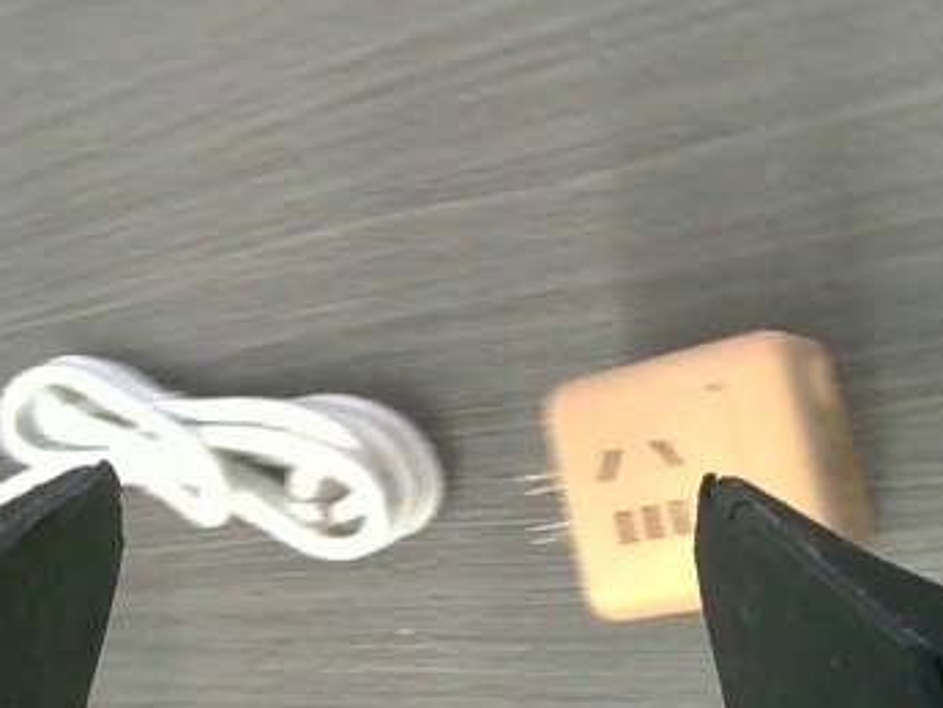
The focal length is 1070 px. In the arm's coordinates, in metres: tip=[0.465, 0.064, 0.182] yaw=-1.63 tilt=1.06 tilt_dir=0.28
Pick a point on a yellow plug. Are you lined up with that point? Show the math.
Yellow plug: pixel (747, 405)
Going straight down, the gripper lands at: (646, 483)
Gap right in the picture ≈ 0.023 m
Gap up in the picture ≈ 0.016 m
Picture right, in the arm's axes = (cos(yaw), sin(yaw)) = (cos(-1.63), sin(-1.63)) = (-0.059, -0.998)
Picture up, in the arm's axes = (-sin(yaw), cos(yaw)) = (0.998, -0.059)
Move = gap right · picture right + gap up · picture up = 0.023 · (-0.059, -0.998) + 0.016 · (0.998, -0.059) = (0.015, -0.024) m
Target = tip + move = (0.465, 0.064) + (0.015, -0.024) = (0.480, 0.040) m
Distance to move = √(0.015² + (-0.024)²) = 0.028 m
Lined up (within 0.02 m)? 0.028 ≥ 0.02, so no
